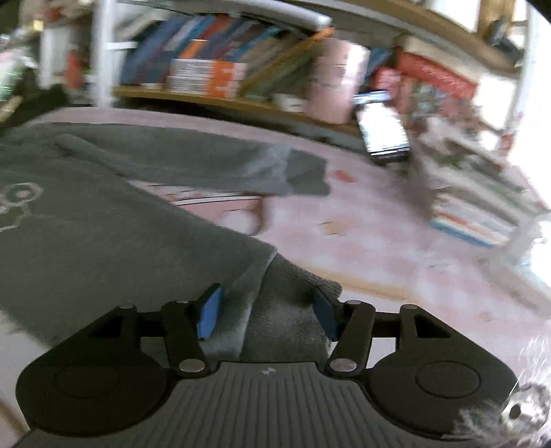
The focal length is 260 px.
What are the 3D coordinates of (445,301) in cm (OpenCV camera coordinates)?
(16.8, 6.8, 19.4)

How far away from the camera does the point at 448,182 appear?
25.8 cm

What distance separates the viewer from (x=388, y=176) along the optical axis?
15.68 inches

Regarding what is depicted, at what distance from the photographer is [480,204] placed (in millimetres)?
253

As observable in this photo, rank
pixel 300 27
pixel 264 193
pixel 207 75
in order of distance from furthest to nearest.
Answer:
pixel 207 75
pixel 300 27
pixel 264 193

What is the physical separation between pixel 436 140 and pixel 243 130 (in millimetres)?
331

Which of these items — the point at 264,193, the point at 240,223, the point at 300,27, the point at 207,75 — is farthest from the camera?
the point at 207,75

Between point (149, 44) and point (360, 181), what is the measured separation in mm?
594

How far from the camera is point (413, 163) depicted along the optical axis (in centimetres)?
38.5

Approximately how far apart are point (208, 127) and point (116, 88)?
34.9 centimetres

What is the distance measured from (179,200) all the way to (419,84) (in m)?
0.532

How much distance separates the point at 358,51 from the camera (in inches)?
14.01

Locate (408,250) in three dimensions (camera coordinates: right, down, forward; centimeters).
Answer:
(15.1, 2.2, 24.6)

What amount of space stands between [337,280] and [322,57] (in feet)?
1.280

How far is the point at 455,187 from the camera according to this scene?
259 millimetres

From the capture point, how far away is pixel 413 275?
0.708ft

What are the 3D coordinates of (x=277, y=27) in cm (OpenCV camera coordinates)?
(2.0, -41.0, 40.6)

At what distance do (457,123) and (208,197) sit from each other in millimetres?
498

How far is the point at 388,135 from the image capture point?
41.7 centimetres

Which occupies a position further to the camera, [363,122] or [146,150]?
[363,122]

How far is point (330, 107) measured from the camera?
1.376 ft

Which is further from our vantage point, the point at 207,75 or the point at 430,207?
the point at 207,75

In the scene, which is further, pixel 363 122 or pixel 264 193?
pixel 363 122
